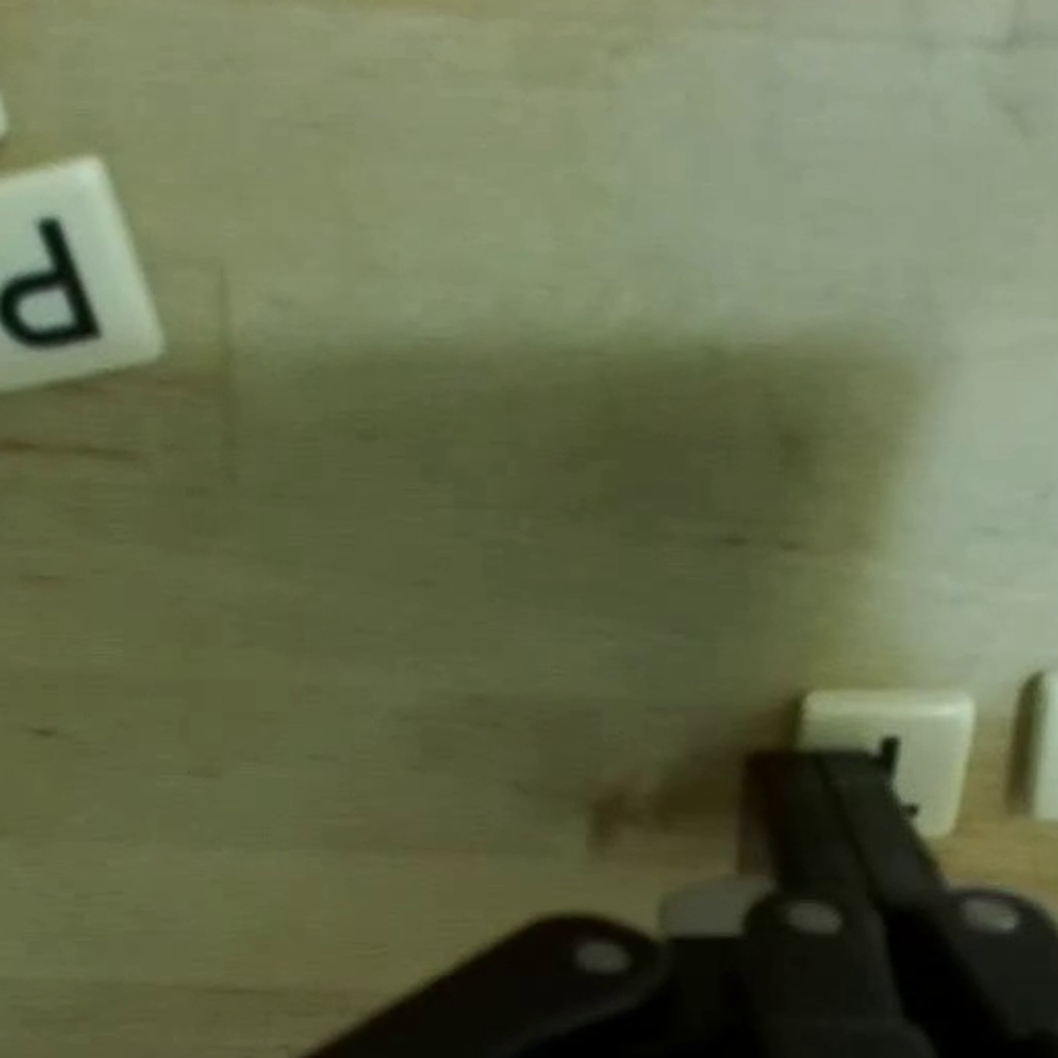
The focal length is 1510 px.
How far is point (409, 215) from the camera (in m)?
0.138
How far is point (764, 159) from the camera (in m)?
0.136
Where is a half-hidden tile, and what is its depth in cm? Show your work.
Location: (924, 737)
Endpoints: (795, 736), (965, 768)
Size in the image = √((965 − 795)² + (768 − 736)²) = 173 px
True size ≈ 2.0 cm
Distance from the camera = focal length × true size ÷ size in the image = 1510 × 2.0 ÷ 173 = 17.5 cm
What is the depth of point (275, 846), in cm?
18.0
